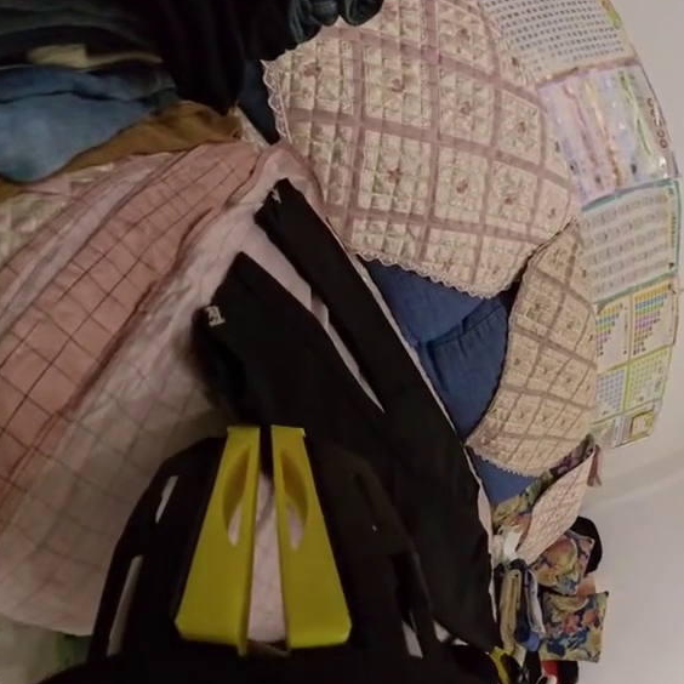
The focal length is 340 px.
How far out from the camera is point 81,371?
0.205 metres

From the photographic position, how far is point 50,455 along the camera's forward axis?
6.41 inches

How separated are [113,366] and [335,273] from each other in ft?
1.810

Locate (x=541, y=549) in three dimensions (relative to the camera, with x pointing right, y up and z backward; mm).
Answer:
(2138, -1890, -2735)

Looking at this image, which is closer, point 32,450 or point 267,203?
point 32,450

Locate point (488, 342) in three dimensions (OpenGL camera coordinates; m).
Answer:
(0.625, 0.020, -1.429)

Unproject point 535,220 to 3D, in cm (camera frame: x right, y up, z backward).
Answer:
(73.9, 48.8, -119.7)

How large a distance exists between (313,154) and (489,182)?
22.77 inches

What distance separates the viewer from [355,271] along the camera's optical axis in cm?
87.7

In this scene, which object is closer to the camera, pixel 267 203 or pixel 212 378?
pixel 212 378

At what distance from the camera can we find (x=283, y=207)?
0.647 metres

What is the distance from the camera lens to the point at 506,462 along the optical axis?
1.772m

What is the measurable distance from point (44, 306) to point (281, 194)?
573 millimetres

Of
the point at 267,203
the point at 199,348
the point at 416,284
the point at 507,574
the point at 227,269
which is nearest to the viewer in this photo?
the point at 199,348

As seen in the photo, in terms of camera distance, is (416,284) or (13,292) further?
(416,284)

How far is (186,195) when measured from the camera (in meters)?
0.417

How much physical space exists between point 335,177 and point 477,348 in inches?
35.63

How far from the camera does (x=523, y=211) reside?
1.158 m

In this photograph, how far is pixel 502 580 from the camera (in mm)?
1767

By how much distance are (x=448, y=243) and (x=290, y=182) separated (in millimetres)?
548

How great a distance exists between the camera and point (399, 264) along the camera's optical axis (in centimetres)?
108.9

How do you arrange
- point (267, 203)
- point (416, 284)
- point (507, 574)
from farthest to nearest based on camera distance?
point (507, 574) > point (416, 284) > point (267, 203)

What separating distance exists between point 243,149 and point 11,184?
1.756 ft
